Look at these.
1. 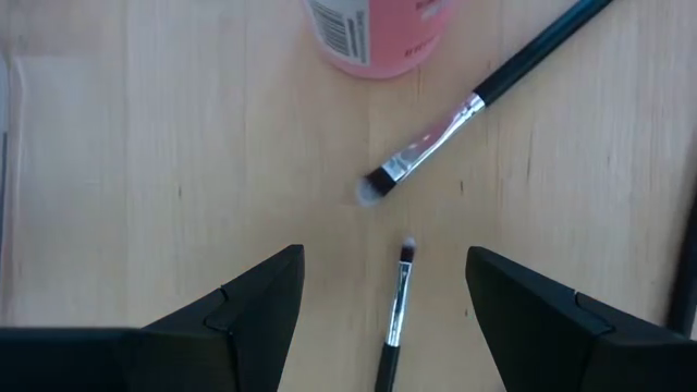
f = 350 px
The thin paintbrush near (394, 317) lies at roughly 0.125 metres from the camera.
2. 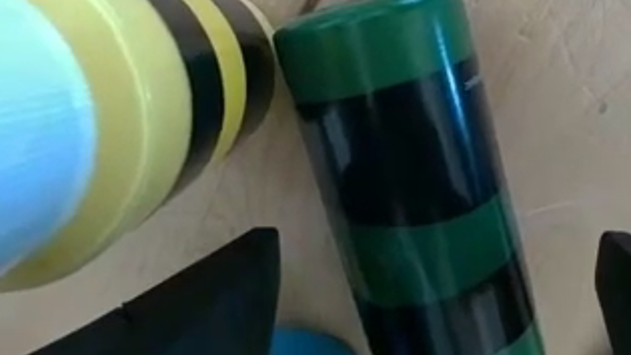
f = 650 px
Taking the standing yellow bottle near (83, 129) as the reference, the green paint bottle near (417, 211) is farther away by 0.048 metres.
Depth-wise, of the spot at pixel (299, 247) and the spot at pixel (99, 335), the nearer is the spot at pixel (99, 335).
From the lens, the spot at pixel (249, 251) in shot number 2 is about 0.096 metres away.
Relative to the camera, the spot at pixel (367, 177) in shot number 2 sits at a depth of 0.107 metres.
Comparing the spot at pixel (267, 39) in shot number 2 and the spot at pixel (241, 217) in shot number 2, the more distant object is the spot at pixel (241, 217) in shot number 2.
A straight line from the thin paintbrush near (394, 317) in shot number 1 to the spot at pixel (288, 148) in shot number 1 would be 0.071 metres long.
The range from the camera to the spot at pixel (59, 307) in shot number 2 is 0.151 metres.
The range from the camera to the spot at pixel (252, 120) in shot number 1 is 0.127 metres.
